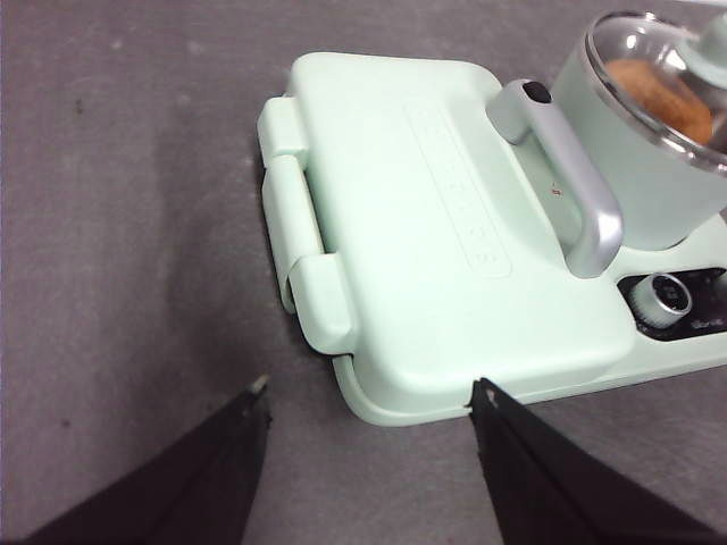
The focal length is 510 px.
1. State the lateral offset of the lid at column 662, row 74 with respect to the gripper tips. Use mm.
About 206mm right.
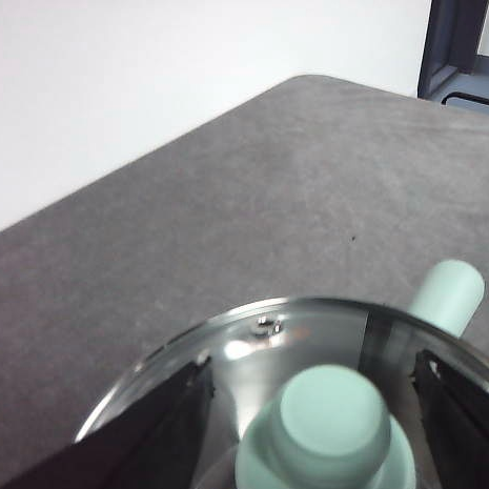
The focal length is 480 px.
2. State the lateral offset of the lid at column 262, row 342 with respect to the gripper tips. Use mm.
About 23mm left.
